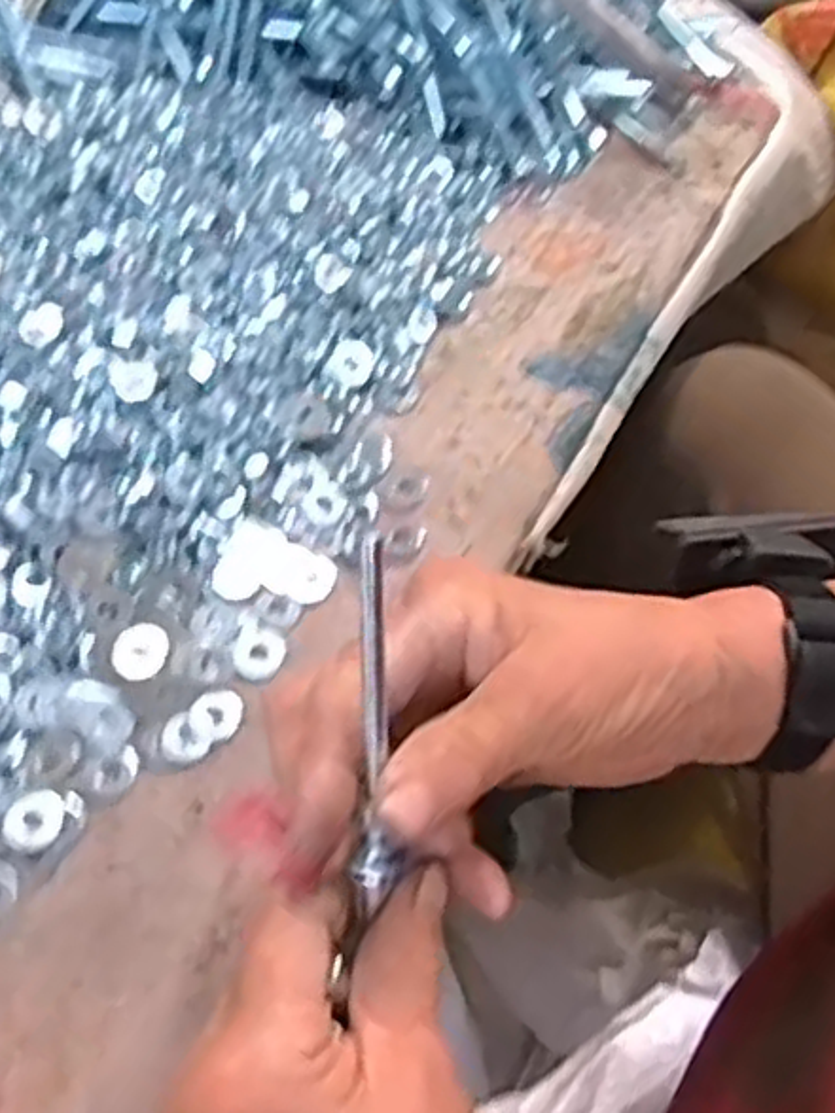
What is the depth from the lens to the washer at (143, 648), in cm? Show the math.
Edge pixels: (110, 653), (170, 653)
Real size across the view ≈ 2.3 cm
Size in pixels = 170 − 110 = 60 px
Focal length ≈ 1130 px
Distance = focal length × real size / size in pixels = 1130 × 2.3 / 60 = 43.3 cm
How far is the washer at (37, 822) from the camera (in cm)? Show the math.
Edge pixels: (2, 822), (65, 822)
Real size across the view ≈ 2.2 cm
Size in pixels = 65 − 2 = 63 px
Distance = focal length × real size / size in pixels = 1130 × 2.2 / 63 = 39.5 cm
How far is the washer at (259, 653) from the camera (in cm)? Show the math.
Edge pixels: (256, 626), (256, 682)
Real size across the view ≈ 2.2 cm
Size in pixels = 682 − 626 = 56 px
Distance = focal length × real size / size in pixels = 1130 × 2.2 / 56 = 44.4 cm
